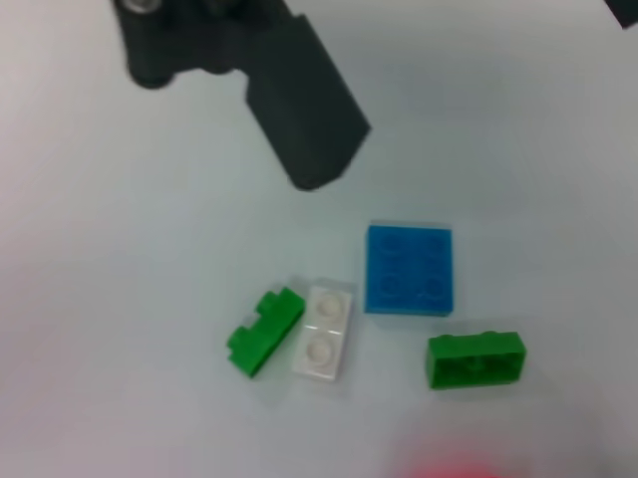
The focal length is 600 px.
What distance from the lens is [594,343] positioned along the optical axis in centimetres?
22.2

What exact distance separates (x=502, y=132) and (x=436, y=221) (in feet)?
0.162

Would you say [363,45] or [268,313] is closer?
[268,313]

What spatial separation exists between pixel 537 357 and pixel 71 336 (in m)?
0.167

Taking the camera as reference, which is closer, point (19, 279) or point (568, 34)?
point (19, 279)

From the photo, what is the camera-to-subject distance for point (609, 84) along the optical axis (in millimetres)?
259

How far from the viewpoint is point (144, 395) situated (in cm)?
21.0

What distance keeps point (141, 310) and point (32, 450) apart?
0.057m

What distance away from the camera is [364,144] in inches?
9.67

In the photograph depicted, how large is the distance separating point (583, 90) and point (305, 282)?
14.5 centimetres

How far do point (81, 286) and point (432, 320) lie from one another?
0.129 metres

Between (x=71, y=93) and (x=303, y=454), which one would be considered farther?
(x=71, y=93)

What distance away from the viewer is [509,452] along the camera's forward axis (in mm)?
209

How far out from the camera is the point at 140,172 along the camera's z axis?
23.8cm

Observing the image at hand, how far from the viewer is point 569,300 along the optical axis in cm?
22.7

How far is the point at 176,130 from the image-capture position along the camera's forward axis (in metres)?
0.245

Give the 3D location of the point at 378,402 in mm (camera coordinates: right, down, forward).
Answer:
(19, 56, 212)

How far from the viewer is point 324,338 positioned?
0.210m

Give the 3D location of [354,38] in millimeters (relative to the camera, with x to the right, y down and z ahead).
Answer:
(13, -88, 262)

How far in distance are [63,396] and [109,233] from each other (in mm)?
61

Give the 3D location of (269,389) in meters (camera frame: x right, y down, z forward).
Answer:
(-0.019, 0.052, 0.213)
